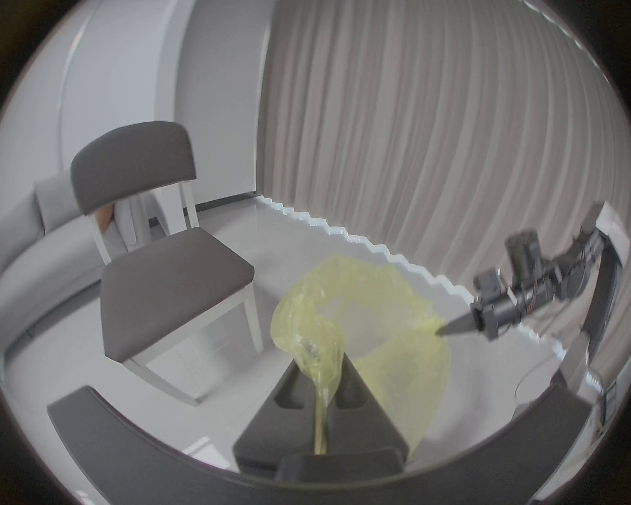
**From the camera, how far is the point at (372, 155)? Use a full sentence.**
The image puts the point at (372, 155) at a depth of 1.1 meters.

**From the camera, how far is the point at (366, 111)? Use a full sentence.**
The image puts the point at (366, 111) at a depth of 1.1 meters.

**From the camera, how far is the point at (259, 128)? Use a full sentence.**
The image puts the point at (259, 128) at a depth of 1.7 meters.

